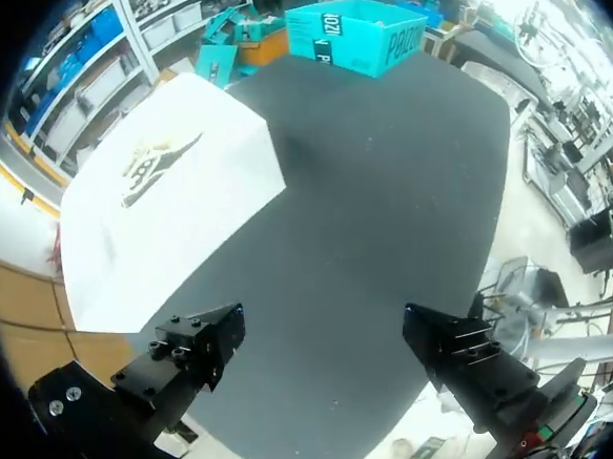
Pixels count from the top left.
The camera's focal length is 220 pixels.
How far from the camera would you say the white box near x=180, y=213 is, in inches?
The depth is 8.3 inches.
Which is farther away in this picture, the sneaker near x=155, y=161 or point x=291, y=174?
It's point x=291, y=174.
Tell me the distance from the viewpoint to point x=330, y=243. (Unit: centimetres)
Estimated at 31.0 centimetres.
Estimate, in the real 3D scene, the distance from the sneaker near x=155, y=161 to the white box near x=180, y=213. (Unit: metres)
~0.080 metres
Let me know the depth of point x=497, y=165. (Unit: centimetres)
The camera is 34.2 centimetres from point x=497, y=165.
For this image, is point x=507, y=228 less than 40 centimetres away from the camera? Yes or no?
No.
